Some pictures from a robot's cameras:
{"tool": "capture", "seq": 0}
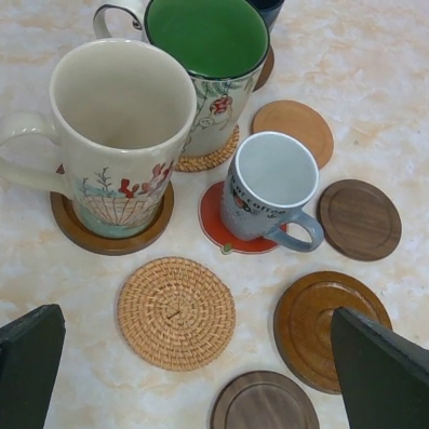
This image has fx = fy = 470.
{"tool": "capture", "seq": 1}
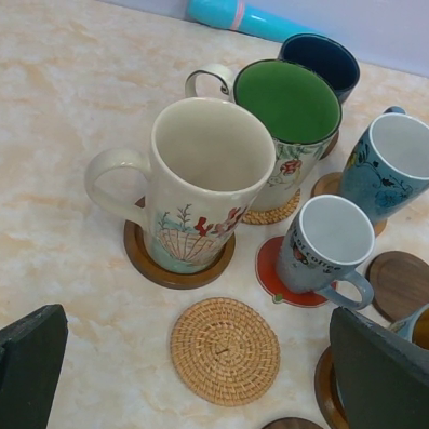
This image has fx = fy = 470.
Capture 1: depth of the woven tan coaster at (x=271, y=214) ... 49.6 centimetres
